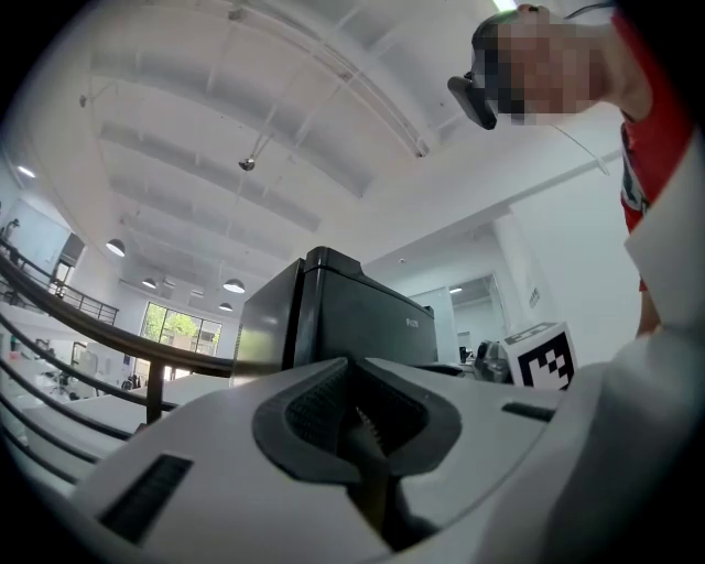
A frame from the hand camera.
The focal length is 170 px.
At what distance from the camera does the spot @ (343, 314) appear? 0.6 ft
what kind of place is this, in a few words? Bright indoor space with high white ceiling
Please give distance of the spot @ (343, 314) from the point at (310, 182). 10.6 ft
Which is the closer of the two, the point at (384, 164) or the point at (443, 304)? The point at (384, 164)
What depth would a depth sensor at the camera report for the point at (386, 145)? 6.6 ft
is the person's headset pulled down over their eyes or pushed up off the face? The face is blurred, so I can't tell exactly how the headset is sitting.
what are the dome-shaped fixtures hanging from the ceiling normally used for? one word Lighting
